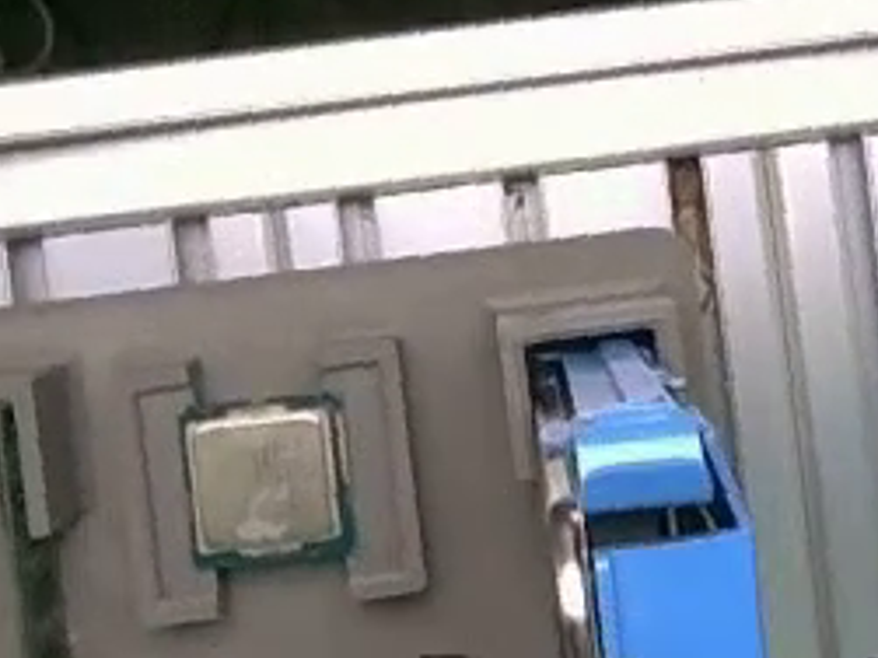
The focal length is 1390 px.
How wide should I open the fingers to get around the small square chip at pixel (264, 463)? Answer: Approx. 35 millimeters.
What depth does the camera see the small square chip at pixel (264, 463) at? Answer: Approx. 311 millimeters.
